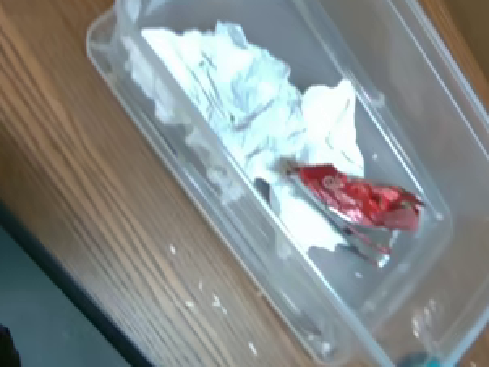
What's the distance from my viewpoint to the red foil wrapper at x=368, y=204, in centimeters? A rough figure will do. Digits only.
41
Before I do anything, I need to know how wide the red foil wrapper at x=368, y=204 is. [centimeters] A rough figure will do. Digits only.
4
